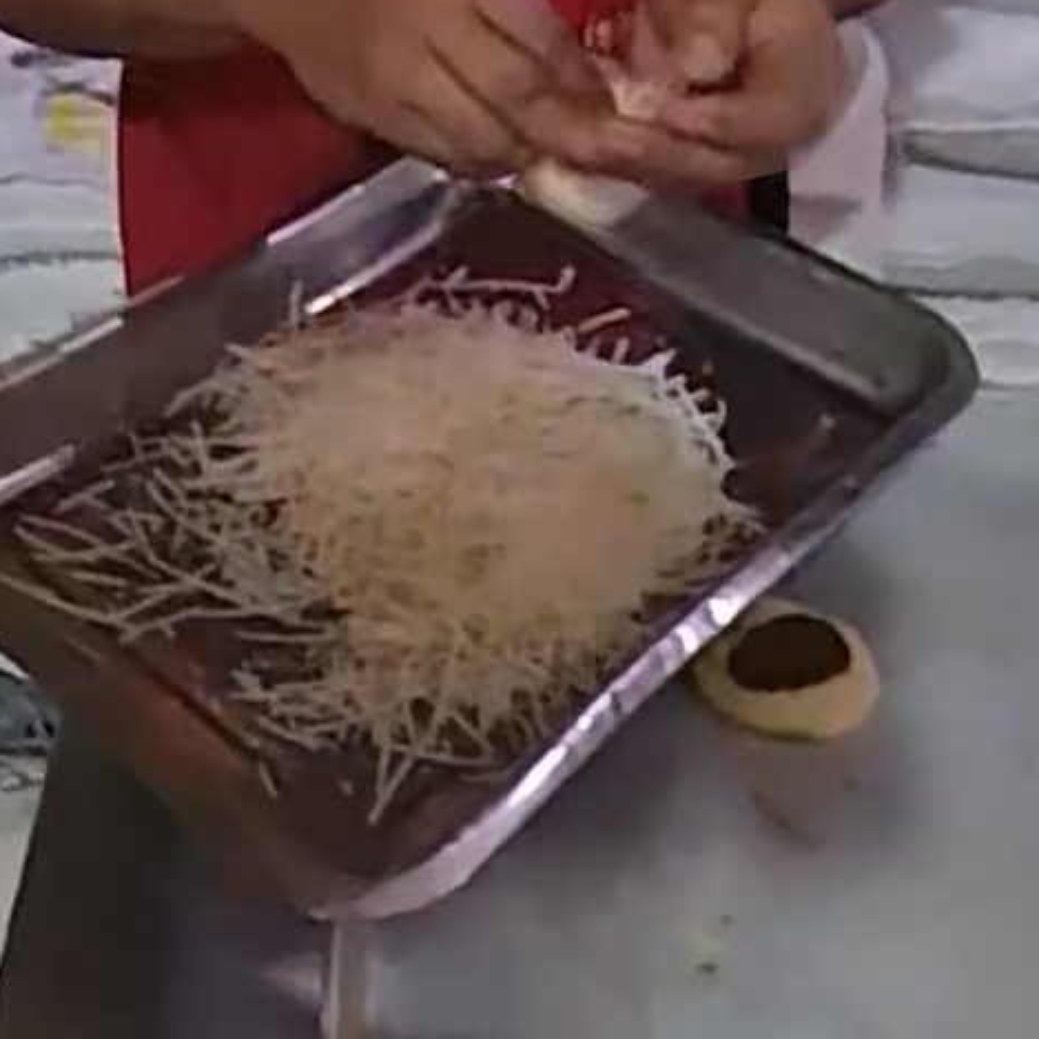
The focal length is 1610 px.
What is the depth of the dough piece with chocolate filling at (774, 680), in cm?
55.1
